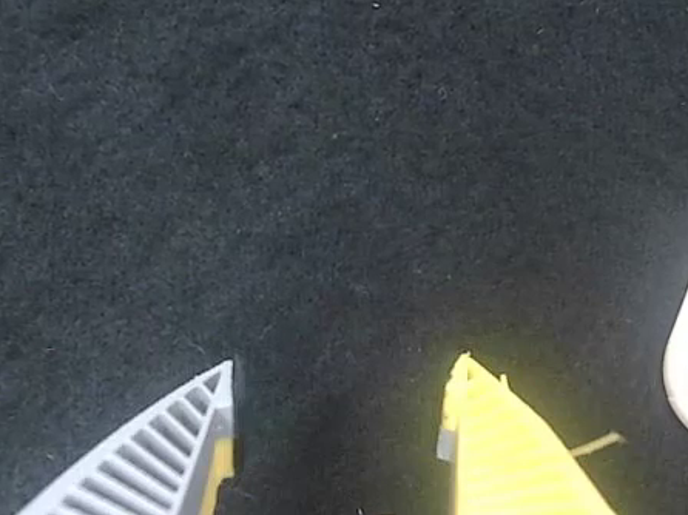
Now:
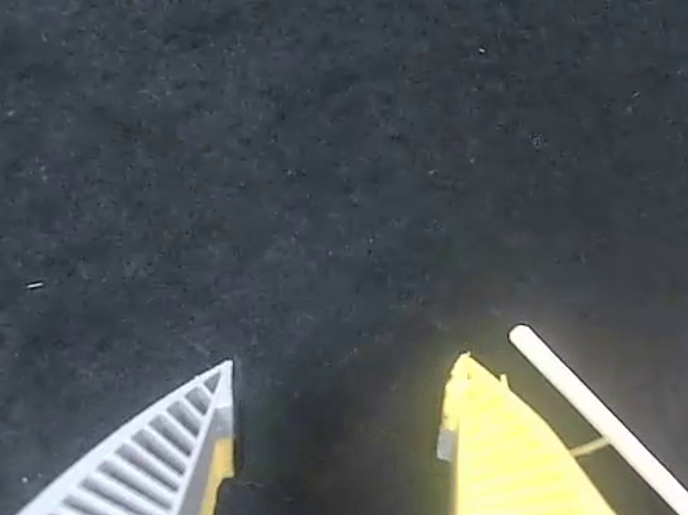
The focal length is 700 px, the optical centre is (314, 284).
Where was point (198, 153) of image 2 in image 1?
[90, 146]
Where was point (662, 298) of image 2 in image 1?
[586, 234]
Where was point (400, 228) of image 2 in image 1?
[309, 197]
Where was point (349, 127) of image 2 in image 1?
[245, 100]
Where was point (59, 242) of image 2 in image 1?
out of view
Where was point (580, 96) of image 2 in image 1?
[483, 39]
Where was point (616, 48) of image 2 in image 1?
out of view
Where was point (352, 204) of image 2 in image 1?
[257, 178]
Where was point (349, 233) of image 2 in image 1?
[257, 209]
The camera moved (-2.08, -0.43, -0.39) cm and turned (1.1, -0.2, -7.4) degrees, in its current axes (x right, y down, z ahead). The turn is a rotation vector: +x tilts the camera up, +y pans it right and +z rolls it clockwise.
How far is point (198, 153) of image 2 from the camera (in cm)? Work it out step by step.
Match in image 1: (90, 146)
Lens distortion: small
With the camera's turn undone = (90, 146) rotated by (-1.1, 0.2, 7.4) degrees = (112, 133)
Shift in x = 112 - 198 = -86 px
Pixels from centre = 112 - 314 = -202 px
Depth = (focal length * move right - pixels from centre * move ahead) / shift = (700 * (-2.08) - (-202) * (-0.39)) / (-86) = (-1456 - 78.78) / (-86) = -1534.78 / (-86) = 17.8 cm
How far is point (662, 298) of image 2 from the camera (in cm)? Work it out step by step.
Match in image 1: (586, 234)
Lens distortion: small
With the camera's turn undone = (586, 234) rotated by (-1.1, 0.2, 7.4) degrees = (592, 283)
Shift in x = 592 - 662 = -70 px
Pixels from centre = 592 - 314 = 278 px
Depth = (focal length * move right - pixels from centre * move ahead) / shift = (700 * (-2.08) - 278 * (-0.39)) / (-70) = (-1456 - (-108.42)) / (-70) = -1347.58 / (-70) = 19.3 cm
